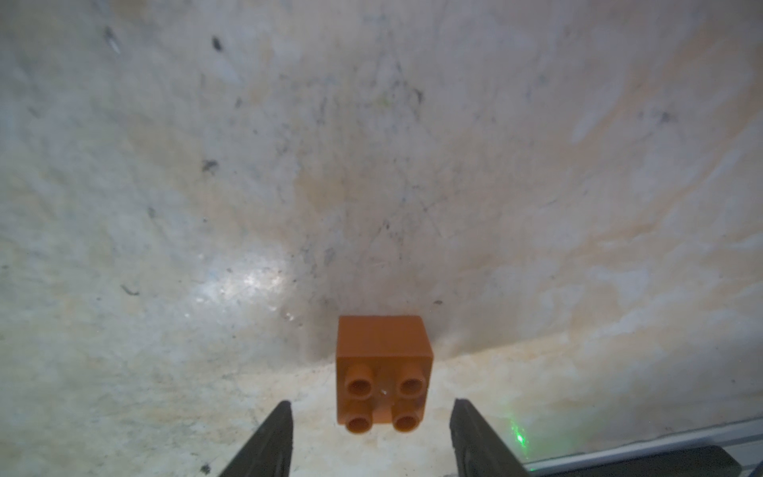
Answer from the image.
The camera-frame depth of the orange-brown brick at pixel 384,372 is 3.4 inches.
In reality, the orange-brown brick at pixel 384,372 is 1.2 inches wide.
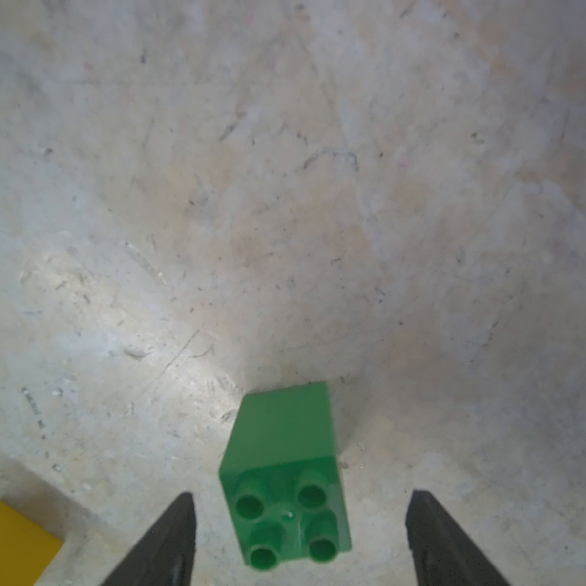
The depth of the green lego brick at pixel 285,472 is 3.3 inches.
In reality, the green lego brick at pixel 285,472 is 1.2 inches wide.
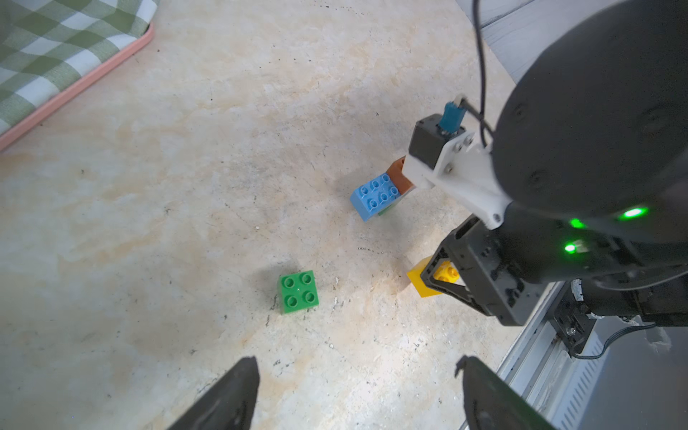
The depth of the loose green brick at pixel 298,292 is 8.6 inches.
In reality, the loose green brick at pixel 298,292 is 1.4 inches wide.
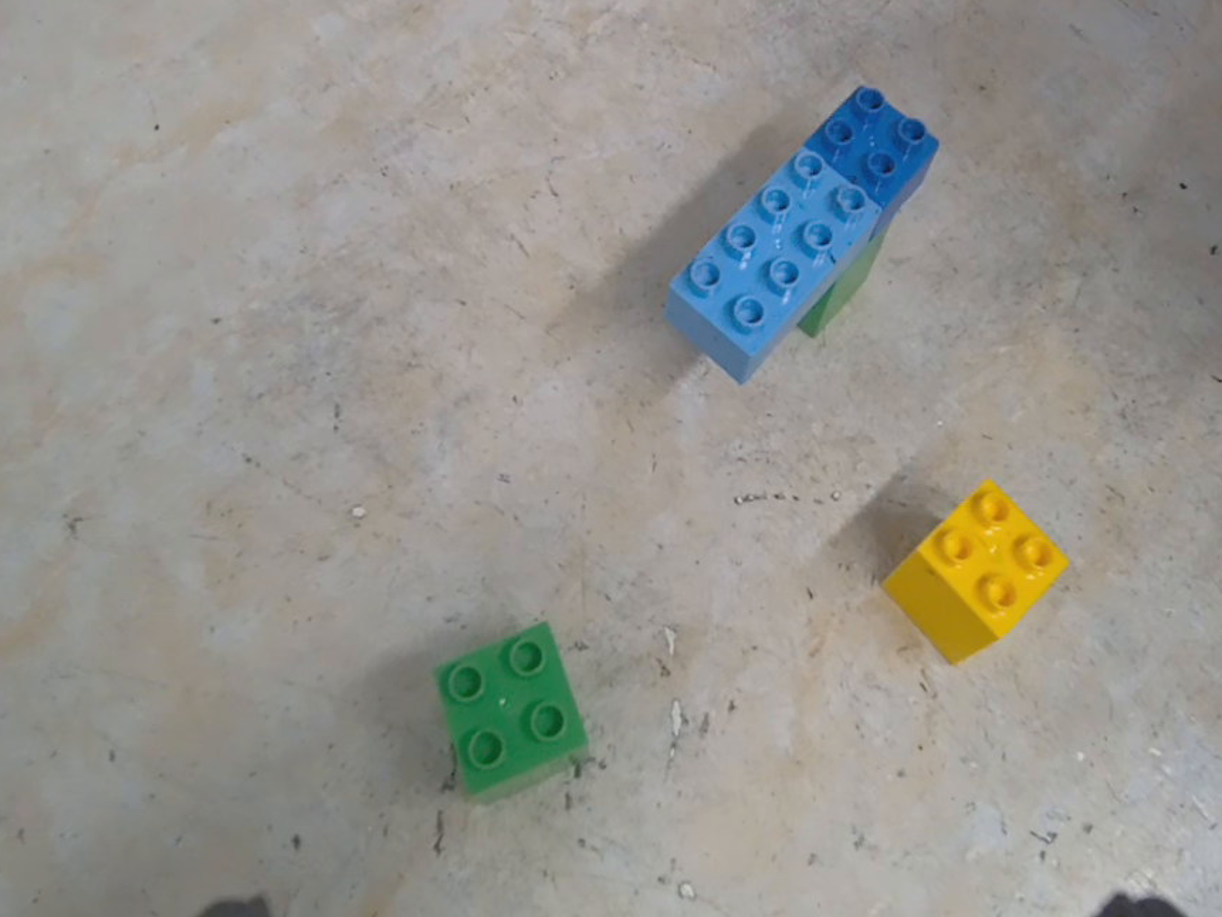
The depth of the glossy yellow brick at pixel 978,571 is 10.4 inches.
